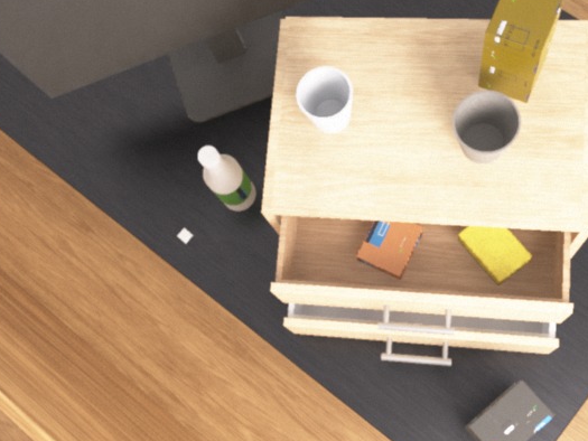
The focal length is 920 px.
How far does the bottle at [226, 179] sit from the sponge at [495, 251]?
1: 0.42 m
2: 0.22 m
Answer:
1: 0.42 m
From where this photo was taken, how far away is the sponge at [495, 251]?
1: 0.93 m
2: 1.32 m
3: 0.46 m
4: 0.65 m
Answer:
2: 1.32 m
Which one's nearer, the spot at pixel [563, 242] or the spot at pixel [149, 53]?
1: the spot at pixel [563, 242]
2: the spot at pixel [149, 53]
Answer:
1: the spot at pixel [563, 242]
Find the depth of the bottle at [226, 179].
1: 1.44 m
2: 0.76 m
Answer:
1: 1.44 m
What is the depth value of the spot at pixel [426, 373]?
1: 1.48 m
2: 0.79 m
3: 2.78 m
Answer:
1: 1.48 m
Next: the cup at [486, 125] or the spot at pixel [576, 3], which is closer to the camera?
1: the spot at pixel [576, 3]
2: the cup at [486, 125]
Answer:
2: the cup at [486, 125]
Work out how far the spot at pixel [325, 249] is from the camera's viewpoint.
1: 2.62 m
2: 1.40 m
3: 0.40 m
4: 0.74 m
Answer:
2: 1.40 m
